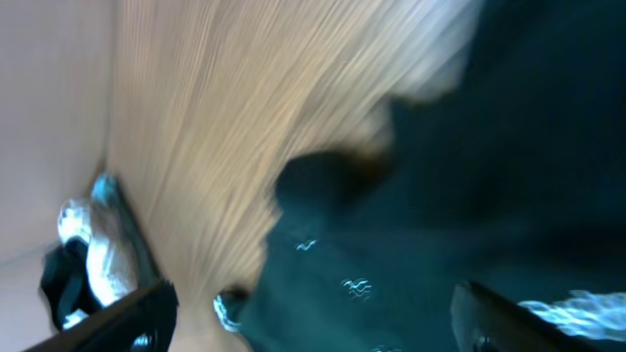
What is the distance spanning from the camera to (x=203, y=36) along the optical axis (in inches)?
10.62

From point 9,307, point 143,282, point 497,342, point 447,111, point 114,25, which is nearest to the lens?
point 497,342

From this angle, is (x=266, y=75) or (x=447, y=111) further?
(x=266, y=75)

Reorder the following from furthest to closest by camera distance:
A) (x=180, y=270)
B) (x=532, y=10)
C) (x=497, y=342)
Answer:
(x=180, y=270) > (x=532, y=10) > (x=497, y=342)

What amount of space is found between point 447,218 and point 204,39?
0.235 meters

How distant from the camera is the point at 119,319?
69mm

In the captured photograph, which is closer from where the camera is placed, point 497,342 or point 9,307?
point 497,342

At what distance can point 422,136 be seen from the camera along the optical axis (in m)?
0.148

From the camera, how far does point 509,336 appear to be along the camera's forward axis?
6.8 cm

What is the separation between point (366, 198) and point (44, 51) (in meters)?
0.412

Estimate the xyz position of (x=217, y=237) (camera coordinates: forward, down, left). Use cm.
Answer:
(38.2, 7.2, 11.1)

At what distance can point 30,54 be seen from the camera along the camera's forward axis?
0.359m

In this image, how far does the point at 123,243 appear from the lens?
0.593 meters

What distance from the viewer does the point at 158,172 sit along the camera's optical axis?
0.448m

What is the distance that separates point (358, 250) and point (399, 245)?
0.075 feet

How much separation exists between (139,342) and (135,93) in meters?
0.410

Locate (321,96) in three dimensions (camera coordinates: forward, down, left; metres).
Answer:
(0.203, -0.049, -0.005)

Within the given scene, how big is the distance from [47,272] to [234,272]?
377 millimetres

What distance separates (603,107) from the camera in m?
0.109

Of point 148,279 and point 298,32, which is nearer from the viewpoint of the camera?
point 298,32

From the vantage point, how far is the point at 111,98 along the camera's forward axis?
49.0cm

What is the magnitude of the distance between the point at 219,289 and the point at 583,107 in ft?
1.398

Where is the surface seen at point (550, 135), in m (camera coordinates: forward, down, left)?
(0.118, -0.015, -0.086)
